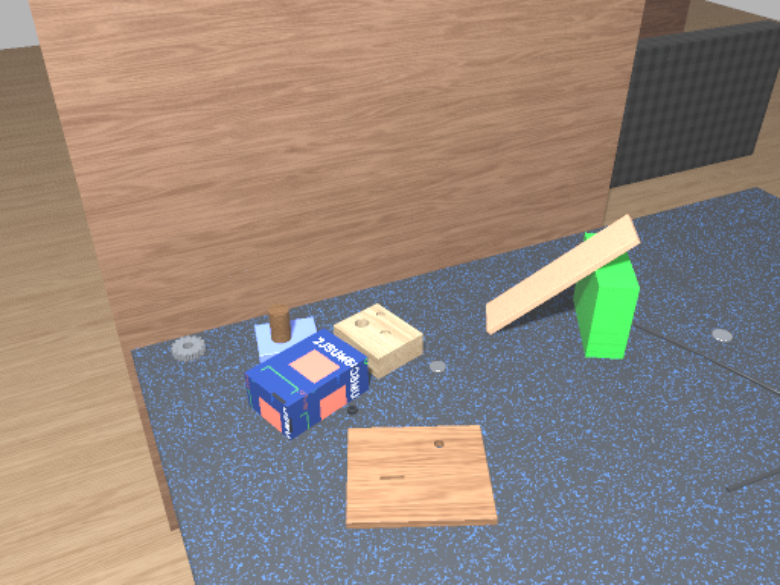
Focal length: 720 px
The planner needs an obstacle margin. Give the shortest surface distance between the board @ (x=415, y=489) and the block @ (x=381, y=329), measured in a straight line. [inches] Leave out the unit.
3
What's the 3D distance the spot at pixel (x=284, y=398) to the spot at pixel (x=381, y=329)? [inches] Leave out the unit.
6
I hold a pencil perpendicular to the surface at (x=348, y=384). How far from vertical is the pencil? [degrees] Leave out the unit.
90
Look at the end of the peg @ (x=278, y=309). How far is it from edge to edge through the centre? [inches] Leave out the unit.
1
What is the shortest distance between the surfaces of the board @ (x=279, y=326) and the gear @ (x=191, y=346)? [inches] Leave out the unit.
2
